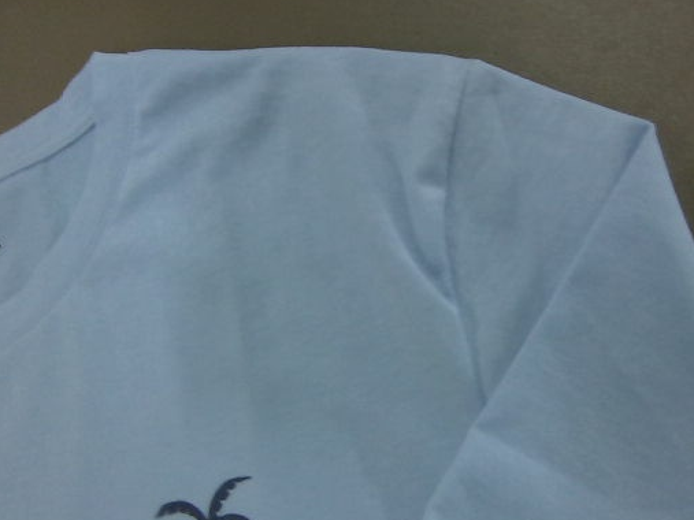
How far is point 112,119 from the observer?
0.270m

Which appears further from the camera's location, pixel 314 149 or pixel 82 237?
pixel 82 237

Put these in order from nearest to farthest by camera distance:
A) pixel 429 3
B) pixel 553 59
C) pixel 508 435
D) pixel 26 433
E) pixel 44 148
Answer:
pixel 508 435
pixel 553 59
pixel 429 3
pixel 26 433
pixel 44 148

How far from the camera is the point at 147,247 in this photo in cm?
25.2

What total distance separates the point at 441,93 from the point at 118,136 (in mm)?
137

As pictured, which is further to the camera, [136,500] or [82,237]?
[82,237]

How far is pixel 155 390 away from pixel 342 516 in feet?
0.276

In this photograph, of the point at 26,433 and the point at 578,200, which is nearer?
the point at 578,200

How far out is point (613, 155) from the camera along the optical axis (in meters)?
0.196

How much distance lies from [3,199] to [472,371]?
218 millimetres

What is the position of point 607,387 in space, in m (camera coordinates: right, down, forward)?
(0.076, 0.037, 0.183)

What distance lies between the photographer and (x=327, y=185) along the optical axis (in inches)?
9.09

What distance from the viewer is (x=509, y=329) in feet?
0.645

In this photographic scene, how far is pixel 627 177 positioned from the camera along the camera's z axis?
192mm

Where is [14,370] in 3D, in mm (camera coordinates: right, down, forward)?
(-135, 45, 263)

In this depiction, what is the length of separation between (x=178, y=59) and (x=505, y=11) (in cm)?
13.3

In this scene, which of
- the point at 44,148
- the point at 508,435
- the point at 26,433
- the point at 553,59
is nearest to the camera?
the point at 508,435

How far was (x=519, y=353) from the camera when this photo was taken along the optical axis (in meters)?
0.194

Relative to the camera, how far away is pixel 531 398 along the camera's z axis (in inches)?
7.48

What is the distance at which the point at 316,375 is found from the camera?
0.218m

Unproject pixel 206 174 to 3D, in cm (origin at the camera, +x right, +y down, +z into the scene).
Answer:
(-5.5, -3.4, 24.9)

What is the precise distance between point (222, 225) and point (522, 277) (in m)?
0.113
